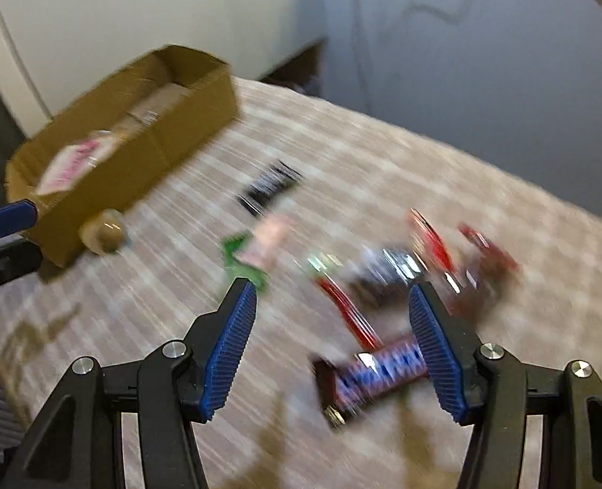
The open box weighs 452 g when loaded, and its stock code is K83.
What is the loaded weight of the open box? 452 g
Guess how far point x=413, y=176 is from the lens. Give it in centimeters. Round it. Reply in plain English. The camera is separated from point x=413, y=176 by 25 cm.
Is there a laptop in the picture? No
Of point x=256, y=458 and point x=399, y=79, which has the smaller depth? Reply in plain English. The nearer to the camera, of point x=256, y=458 and point x=399, y=79, is point x=256, y=458.
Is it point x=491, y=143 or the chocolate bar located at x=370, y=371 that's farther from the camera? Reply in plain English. For point x=491, y=143 versus the chocolate bar located at x=370, y=371, the deeper object is point x=491, y=143.
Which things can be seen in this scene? Gripper fingers, wrapped snacks, open box, checked tablecloth
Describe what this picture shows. A black gripper with blue ridged pads reaches over a checked surface scattered with small wrapped items, with an open brown box at the upper left.
